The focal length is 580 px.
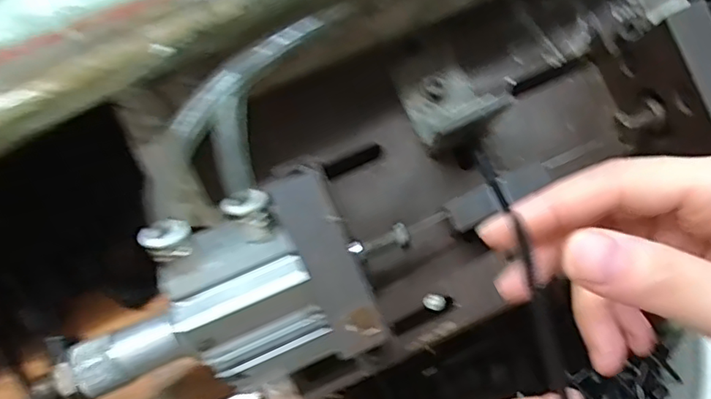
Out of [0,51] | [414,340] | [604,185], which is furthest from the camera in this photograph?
[414,340]

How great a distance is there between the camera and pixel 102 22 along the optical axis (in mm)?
216

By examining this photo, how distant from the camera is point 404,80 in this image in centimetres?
29.2

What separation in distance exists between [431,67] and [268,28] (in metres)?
0.093

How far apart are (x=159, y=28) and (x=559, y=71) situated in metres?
0.192

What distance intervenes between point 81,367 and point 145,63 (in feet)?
0.403

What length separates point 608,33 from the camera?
0.274m

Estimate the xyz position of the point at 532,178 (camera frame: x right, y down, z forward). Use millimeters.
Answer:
(83, -10, 258)

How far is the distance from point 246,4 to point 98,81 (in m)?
0.059

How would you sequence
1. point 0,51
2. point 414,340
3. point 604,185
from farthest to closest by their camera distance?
point 414,340, point 0,51, point 604,185

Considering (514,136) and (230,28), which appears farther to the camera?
(514,136)

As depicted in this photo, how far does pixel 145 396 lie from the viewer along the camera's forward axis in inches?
12.49

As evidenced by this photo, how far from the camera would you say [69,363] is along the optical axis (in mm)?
251

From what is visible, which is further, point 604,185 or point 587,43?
point 587,43

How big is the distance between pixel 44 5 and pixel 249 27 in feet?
0.210

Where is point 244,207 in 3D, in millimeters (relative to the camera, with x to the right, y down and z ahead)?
(-40, 3, 229)

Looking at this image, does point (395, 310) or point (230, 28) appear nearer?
point (230, 28)

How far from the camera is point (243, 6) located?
22.1 centimetres

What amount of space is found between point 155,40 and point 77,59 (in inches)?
1.04

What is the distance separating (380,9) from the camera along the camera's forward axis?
1.031 ft

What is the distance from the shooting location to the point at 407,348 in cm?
28.3

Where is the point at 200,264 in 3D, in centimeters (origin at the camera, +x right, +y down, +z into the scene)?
(-5.7, 2.6, 23.4)

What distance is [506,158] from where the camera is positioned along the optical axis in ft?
0.945
